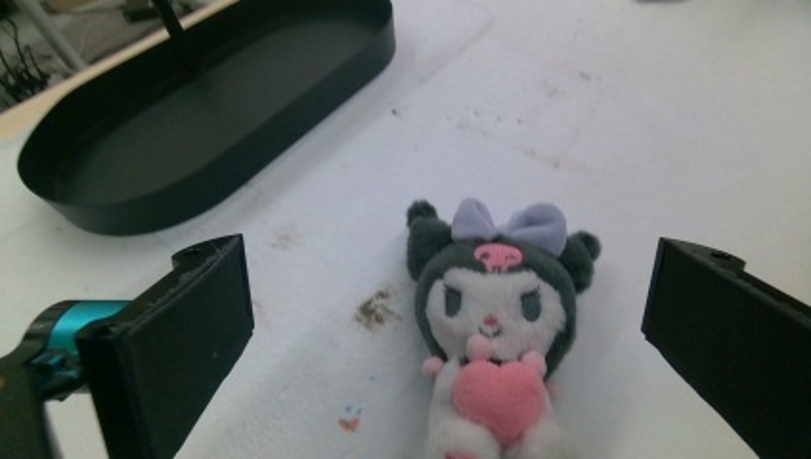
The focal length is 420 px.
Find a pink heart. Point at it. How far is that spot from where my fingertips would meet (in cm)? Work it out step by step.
Where the fingertips would meet: pixel (443, 252), depth ≈ 11.2 cm
Pink heart: pixel (500, 396), depth ≈ 12.9 cm
Ahead = object depth - fingertip depth = 12.9 - 11.2 = 1.7 cm
Right of the fingertips ≈ 1.9 cm
Down from the fingertips ≈ 4.6 cm
Total distance = √(ahead² + right² + down²) = √(1.7² + 1.9² + 4.6²) = 5.3 cm
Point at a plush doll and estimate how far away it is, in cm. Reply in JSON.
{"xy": [500, 276], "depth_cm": 15.5}
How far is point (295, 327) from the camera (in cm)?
20.5
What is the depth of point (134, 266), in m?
0.23
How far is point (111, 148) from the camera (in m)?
0.30
